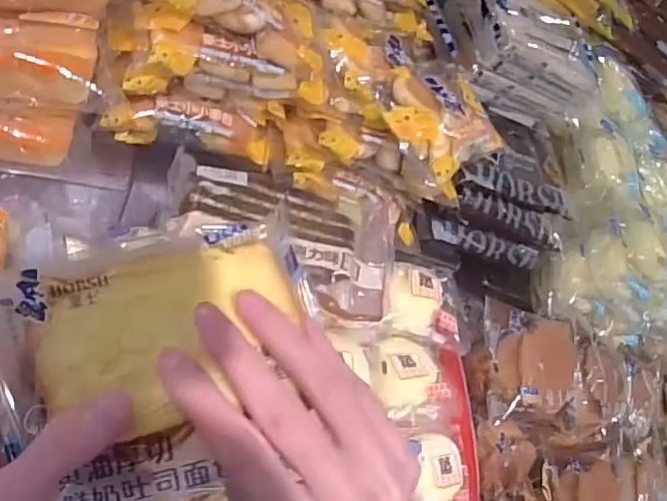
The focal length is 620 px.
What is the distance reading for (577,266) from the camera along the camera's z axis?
0.539 m

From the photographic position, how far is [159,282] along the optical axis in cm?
23.3

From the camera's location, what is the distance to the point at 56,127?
35.6cm

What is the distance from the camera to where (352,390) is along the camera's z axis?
23.5cm

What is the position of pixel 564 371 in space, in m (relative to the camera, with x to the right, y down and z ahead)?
(0.203, 0.088, 0.500)

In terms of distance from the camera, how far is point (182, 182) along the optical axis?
41.0 cm

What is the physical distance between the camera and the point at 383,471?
8.69 inches

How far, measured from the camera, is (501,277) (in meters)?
0.570

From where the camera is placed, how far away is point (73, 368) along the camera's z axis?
0.206m

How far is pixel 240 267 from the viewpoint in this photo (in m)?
0.249
